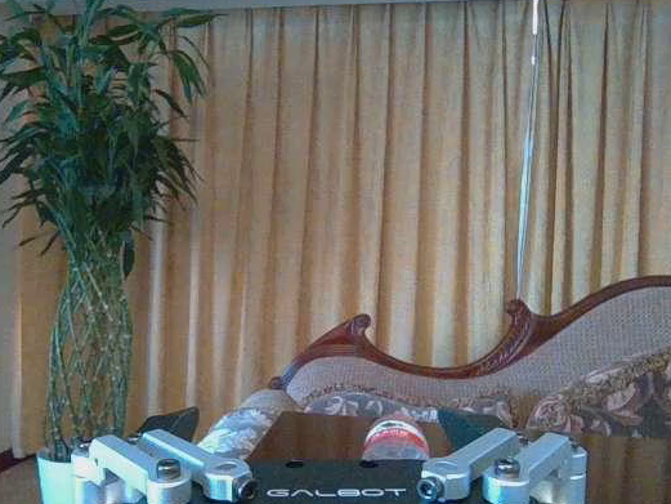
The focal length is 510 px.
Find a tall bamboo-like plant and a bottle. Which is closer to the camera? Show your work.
Tall bamboo-like plant: pixel (95, 156), depth: about 179.6 cm
Bottle: pixel (397, 437), depth: about 46.8 cm
Comparison: 46.8 < 179.6
Answer: bottle
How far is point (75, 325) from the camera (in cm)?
190.9
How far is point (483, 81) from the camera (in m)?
2.34
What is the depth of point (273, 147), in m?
2.47
